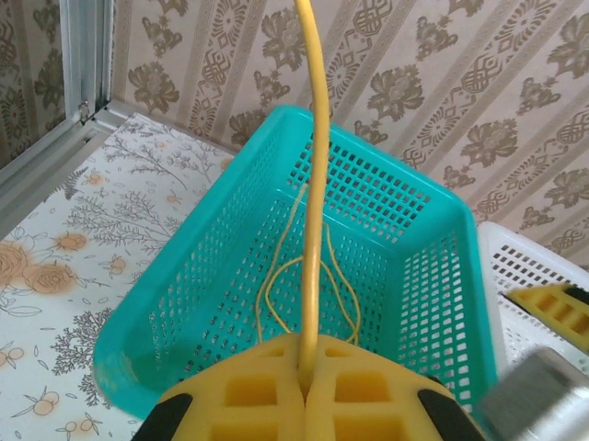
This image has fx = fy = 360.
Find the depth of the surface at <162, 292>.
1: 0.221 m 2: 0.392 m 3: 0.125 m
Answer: 1
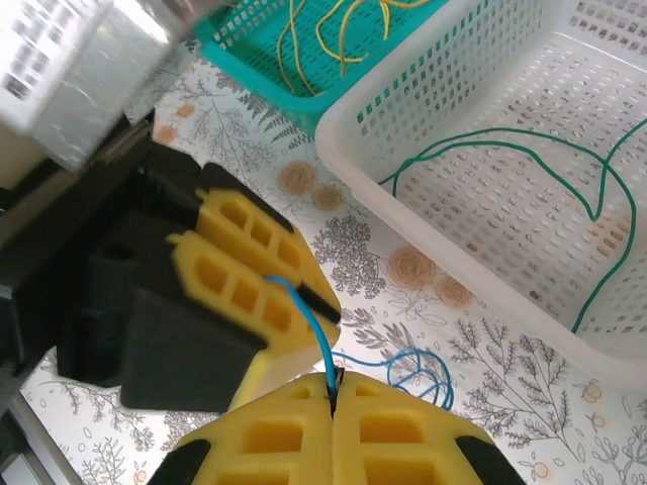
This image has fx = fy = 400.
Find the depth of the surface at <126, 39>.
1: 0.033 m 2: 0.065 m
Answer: 2
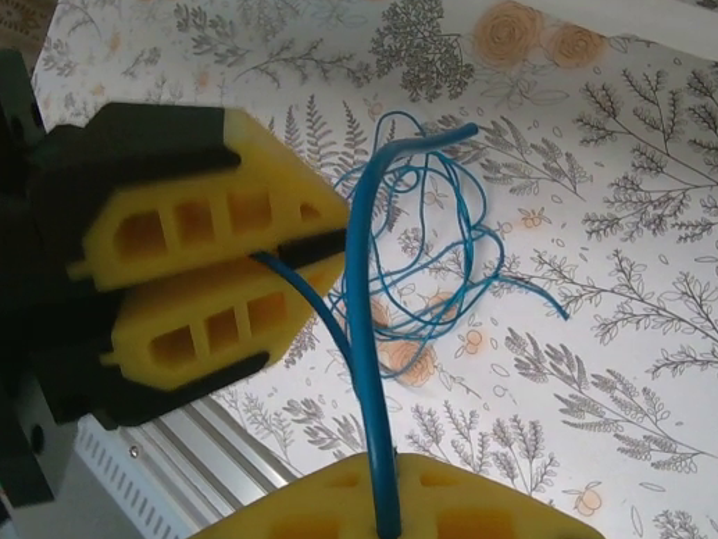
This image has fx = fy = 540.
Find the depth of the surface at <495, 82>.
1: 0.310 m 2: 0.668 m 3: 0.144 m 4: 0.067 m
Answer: 1
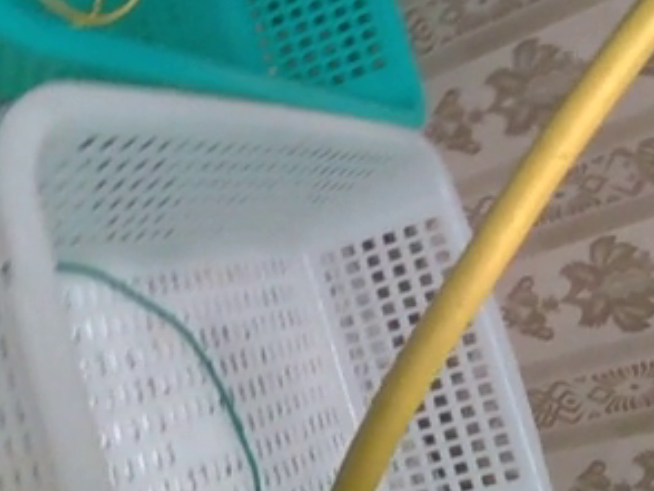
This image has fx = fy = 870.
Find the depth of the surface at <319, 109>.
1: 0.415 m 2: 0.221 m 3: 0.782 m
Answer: 1
